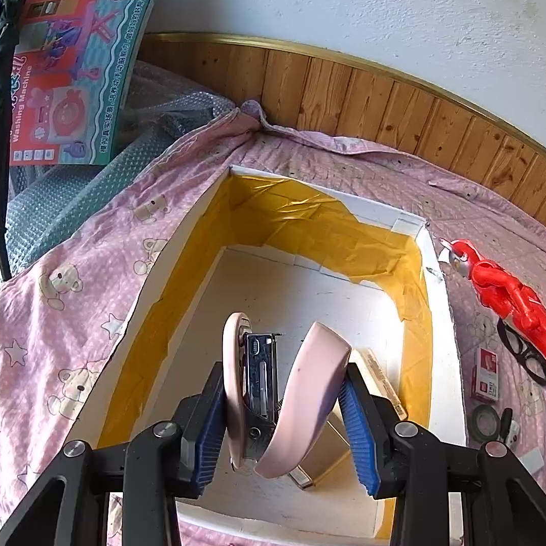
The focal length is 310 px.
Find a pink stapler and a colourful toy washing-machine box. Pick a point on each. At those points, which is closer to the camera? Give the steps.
Pink stapler: pixel (272, 432), depth ≈ 9.9 cm
Colourful toy washing-machine box: pixel (63, 111), depth ≈ 39.4 cm
Comparison: 9.9 < 39.4
Closer to the camera: pink stapler
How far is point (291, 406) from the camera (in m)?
0.10
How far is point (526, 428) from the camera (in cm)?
28.5
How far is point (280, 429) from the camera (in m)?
0.10
